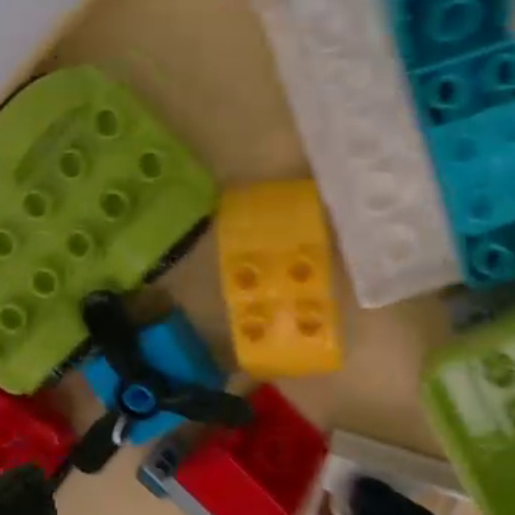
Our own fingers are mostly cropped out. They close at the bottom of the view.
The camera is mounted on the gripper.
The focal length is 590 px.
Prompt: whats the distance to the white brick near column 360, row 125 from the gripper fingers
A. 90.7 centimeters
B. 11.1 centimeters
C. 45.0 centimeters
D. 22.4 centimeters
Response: B

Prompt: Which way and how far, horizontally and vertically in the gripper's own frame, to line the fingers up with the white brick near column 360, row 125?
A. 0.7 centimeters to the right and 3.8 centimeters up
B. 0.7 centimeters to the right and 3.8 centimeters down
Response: A

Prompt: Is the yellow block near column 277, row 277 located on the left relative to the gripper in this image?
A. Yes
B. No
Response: A

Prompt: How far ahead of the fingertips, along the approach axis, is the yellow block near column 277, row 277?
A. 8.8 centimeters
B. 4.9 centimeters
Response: A

